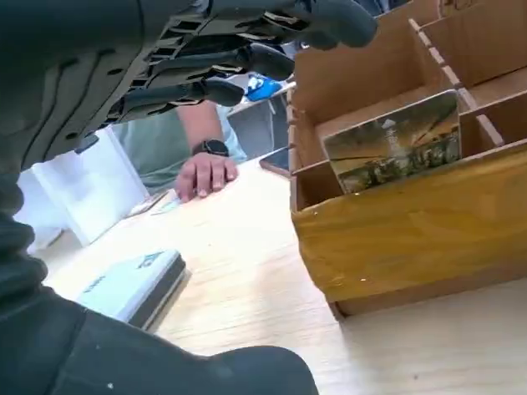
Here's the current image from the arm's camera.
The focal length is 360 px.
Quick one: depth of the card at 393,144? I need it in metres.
0.147
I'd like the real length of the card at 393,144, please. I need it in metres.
0.053
